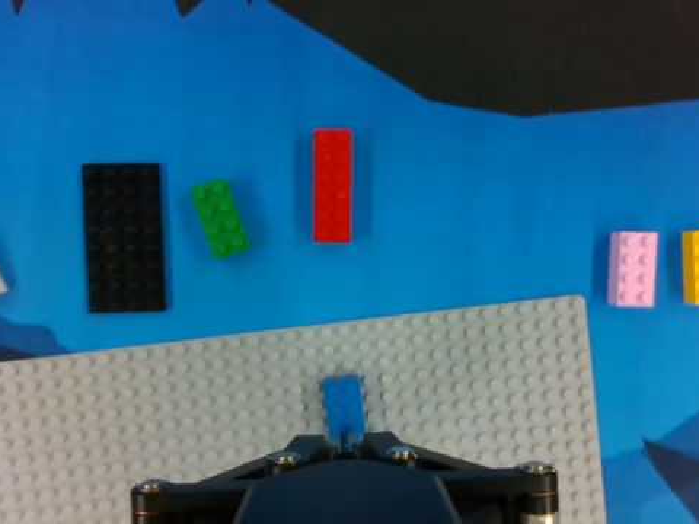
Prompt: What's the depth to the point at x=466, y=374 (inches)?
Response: roughly 11.5 inches

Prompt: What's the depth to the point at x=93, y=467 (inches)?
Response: roughly 11.3 inches

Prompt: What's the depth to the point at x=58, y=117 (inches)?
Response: roughly 11.1 inches

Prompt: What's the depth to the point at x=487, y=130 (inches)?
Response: roughly 11.4 inches

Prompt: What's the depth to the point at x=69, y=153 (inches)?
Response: roughly 11.2 inches

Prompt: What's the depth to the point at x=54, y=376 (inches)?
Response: roughly 11.2 inches

